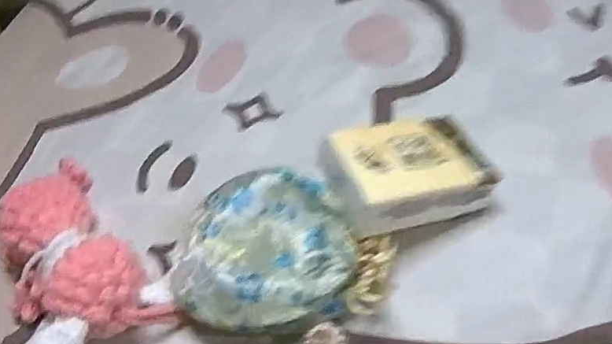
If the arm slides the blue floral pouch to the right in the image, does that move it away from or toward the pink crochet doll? Away from
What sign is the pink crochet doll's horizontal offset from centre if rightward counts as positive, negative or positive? Negative
